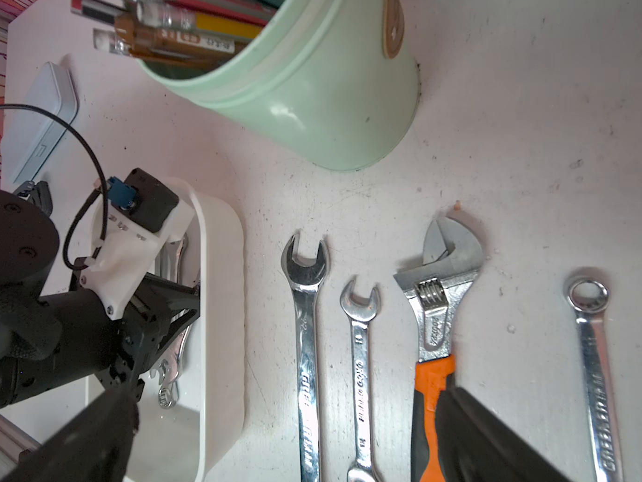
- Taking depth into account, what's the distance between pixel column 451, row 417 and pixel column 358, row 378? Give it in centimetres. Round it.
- approx. 16 centimetres
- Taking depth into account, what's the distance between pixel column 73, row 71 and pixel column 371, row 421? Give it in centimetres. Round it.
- approx. 59 centimetres
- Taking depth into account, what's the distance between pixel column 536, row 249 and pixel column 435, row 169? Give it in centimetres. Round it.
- approx. 8 centimetres
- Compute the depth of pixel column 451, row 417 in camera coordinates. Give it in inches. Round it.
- approx. 4 inches
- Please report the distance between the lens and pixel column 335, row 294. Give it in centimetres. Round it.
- approx. 26 centimetres
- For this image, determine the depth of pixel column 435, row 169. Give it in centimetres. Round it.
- approx. 23 centimetres
